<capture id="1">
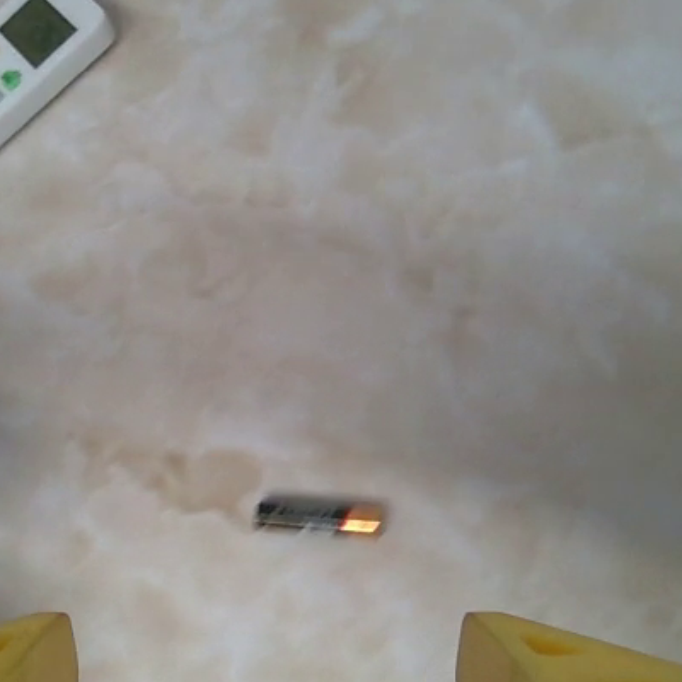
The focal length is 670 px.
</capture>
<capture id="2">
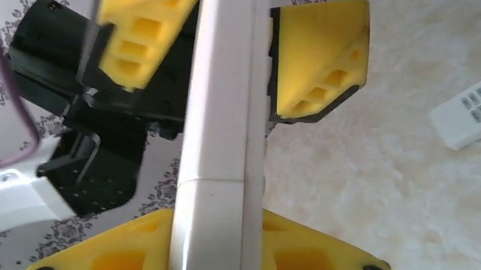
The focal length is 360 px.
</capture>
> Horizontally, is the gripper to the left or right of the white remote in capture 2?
Left
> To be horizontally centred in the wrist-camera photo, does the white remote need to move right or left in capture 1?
Right
